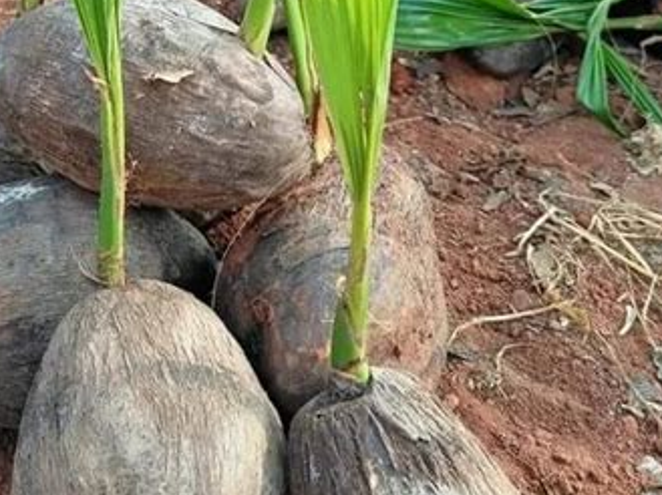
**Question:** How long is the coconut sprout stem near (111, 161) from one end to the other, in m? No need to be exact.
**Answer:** 0.20

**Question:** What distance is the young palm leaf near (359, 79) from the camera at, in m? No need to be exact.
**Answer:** 1.20

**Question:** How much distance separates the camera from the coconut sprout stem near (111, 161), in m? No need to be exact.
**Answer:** 1.28

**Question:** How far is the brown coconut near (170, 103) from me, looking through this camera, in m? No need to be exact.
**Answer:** 1.32

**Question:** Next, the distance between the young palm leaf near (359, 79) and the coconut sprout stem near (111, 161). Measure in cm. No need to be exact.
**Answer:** 20

